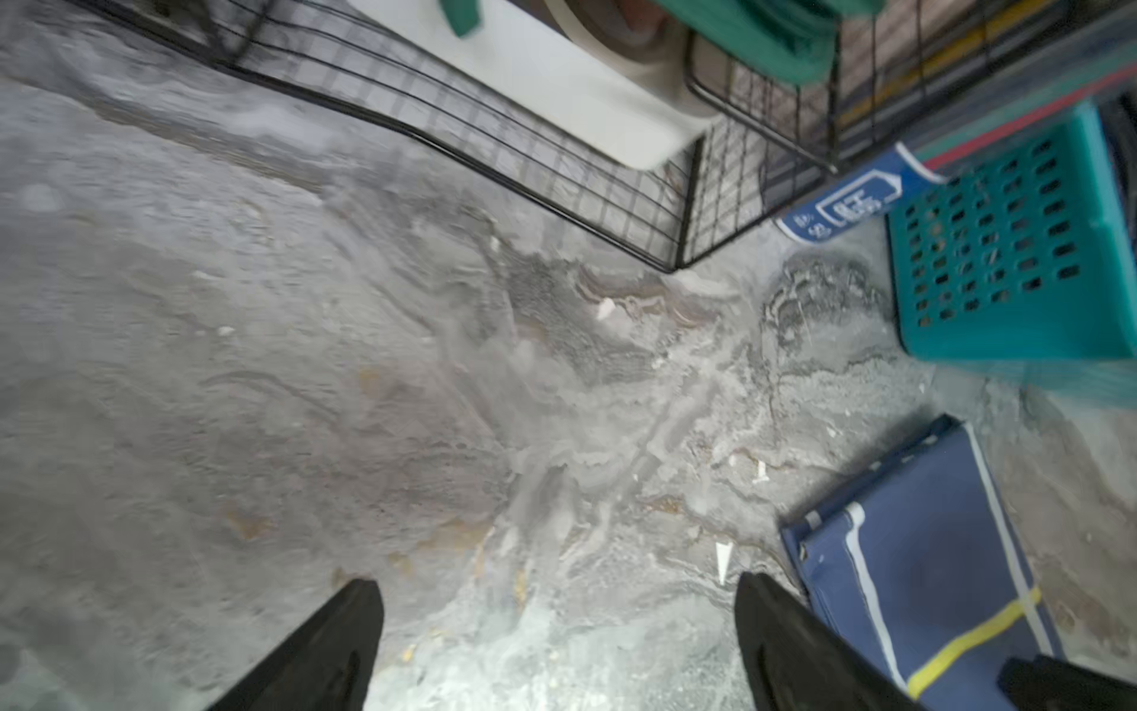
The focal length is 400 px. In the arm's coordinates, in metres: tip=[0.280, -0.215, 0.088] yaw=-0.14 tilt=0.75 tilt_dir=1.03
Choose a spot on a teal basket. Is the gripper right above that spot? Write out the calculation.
Teal basket: pixel (1008, 247)
Going straight down, the gripper lands at: (498, 528)
Offset right in the image ~ 0.251 m
Offset up in the image ~ 0.125 m
Image right, in the arm's axes = (cos(yaw), sin(yaw)) = (cos(-0.14), sin(-0.14)) = (0.990, -0.140)
Image up, in the arm's axes = (-sin(yaw), cos(yaw)) = (0.140, 0.990)
Move = offset right * image right + offset up * image up = 0.251 * (0.990, -0.140) + 0.125 * (0.140, 0.990) = (0.266, 0.089) m
Target = tip + move = (0.280, -0.215) + (0.266, 0.089) = (0.546, -0.126) m
Distance to move = sqrt(0.266**2 + 0.089**2) = 0.280 m
Lined up (within 0.02 m)? 0.280 >= 0.02, so no
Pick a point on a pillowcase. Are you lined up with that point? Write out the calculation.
Pillowcase: pixel (922, 579)
Going straight down, the gripper lands at: (498, 528)
Offset right in the image ~ 0.247 m
Offset up in the image ~ -0.040 m
Image right, in the arm's axes = (cos(yaw), sin(yaw)) = (cos(-0.14), sin(-0.14)) = (0.990, -0.140)
Image up, in the arm's axes = (-sin(yaw), cos(yaw)) = (0.140, 0.990)
Move = offset right * image right + offset up * image up = 0.247 * (0.990, -0.140) + (-0.040) * (0.140, 0.990) = (0.239, -0.074) m
Target = tip + move = (0.280, -0.215) + (0.239, -0.074) = (0.519, -0.289) m
Distance to move = sqrt(0.239**2 + (-0.074)**2) = 0.250 m
Lined up (within 0.02 m)? 0.250 >= 0.02, so no
